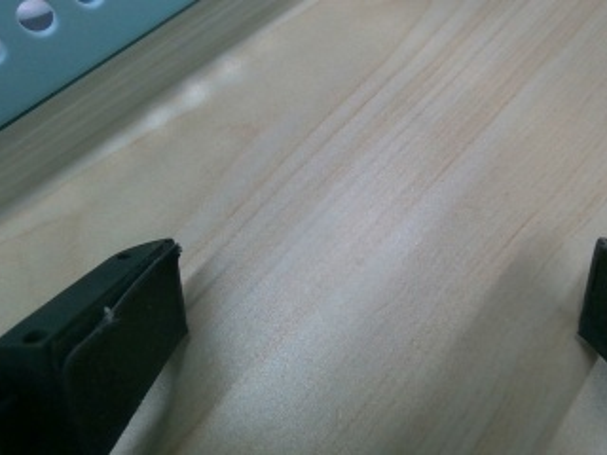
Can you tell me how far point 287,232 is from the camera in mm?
108

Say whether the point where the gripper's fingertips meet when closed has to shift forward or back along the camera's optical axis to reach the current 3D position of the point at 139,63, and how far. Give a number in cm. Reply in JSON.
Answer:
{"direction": "forward", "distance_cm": 2.4}

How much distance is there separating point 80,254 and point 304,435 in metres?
0.07

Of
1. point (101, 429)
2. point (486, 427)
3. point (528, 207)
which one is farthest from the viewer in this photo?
point (528, 207)

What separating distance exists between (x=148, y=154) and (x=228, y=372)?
65 mm

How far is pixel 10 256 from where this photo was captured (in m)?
0.11

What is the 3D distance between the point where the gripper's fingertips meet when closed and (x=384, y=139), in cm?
3.4

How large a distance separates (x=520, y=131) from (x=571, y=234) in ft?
0.11

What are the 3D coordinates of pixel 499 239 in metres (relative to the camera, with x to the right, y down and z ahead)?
(0.051, 0.003, 0.102)

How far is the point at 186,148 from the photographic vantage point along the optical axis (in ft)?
0.40

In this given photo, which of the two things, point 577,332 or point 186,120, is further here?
point 186,120

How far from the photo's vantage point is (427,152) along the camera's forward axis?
0.12 metres

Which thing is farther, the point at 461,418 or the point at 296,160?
the point at 296,160

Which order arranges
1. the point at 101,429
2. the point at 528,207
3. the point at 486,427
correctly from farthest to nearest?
the point at 528,207, the point at 486,427, the point at 101,429

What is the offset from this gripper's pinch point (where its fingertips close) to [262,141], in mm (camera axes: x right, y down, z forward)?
(-32, -32, 8)

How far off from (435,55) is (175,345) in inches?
4.48

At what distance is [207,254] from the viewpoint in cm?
10.7

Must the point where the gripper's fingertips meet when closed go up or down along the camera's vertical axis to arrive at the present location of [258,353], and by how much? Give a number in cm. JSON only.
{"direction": "down", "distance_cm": 2.1}

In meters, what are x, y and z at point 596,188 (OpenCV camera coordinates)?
(0.081, -0.011, 0.106)

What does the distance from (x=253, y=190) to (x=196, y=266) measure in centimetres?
2.5

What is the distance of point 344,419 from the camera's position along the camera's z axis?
0.09 metres

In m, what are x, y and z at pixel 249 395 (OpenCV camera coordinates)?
(-0.012, 0.037, 0.092)

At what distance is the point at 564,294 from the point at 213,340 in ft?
0.28

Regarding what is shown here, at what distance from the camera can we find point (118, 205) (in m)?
0.12

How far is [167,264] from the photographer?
0.08 meters

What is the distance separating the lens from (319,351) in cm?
9.5
